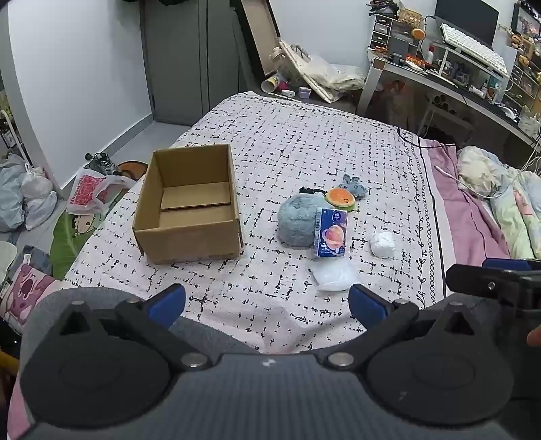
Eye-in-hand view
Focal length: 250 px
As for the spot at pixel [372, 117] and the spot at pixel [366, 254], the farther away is the spot at pixel [372, 117].
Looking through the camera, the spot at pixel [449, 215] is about 19.4 in away.
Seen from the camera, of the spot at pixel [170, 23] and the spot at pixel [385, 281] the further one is the spot at pixel [170, 23].
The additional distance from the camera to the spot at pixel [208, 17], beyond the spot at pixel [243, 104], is 9.3 in.
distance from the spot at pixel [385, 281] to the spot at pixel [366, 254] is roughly 2.3 in
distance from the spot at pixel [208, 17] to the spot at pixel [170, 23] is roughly 10.7 in
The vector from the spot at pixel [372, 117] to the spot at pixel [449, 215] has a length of 28.5 in.
